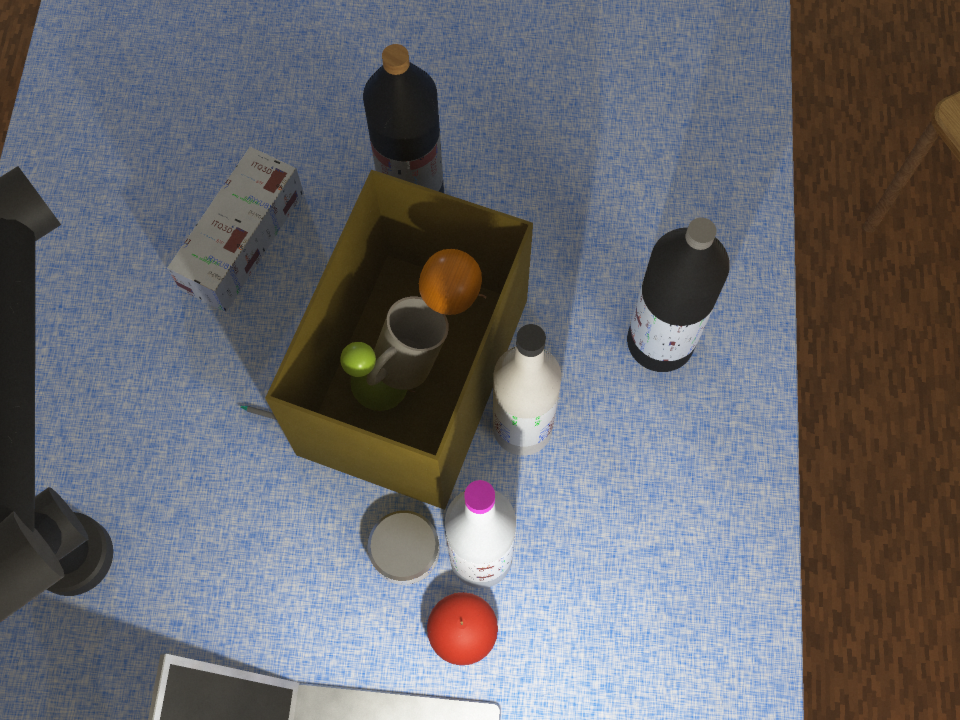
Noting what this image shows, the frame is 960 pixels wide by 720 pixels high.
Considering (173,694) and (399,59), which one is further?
(399,59)

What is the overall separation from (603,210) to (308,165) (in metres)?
0.410

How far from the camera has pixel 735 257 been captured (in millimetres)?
1559

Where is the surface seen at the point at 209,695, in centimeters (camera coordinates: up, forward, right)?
(-35.3, 122.8, -28.4)

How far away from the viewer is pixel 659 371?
1.500m

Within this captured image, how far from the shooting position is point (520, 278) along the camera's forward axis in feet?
4.564

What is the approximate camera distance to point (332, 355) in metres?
1.455

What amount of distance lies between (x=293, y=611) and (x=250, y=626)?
0.053m

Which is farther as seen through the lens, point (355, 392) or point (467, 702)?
point (355, 392)

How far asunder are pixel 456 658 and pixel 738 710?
0.334m

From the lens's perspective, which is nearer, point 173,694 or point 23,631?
point 173,694

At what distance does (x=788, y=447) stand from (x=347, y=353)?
0.569m

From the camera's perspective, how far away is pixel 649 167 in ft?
5.277

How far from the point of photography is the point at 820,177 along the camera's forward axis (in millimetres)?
2665

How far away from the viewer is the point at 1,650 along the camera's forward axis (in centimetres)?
138.1

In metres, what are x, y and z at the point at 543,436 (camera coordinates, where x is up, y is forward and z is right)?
(-0.093, 1.413, 0.077)

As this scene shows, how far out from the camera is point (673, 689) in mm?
1361
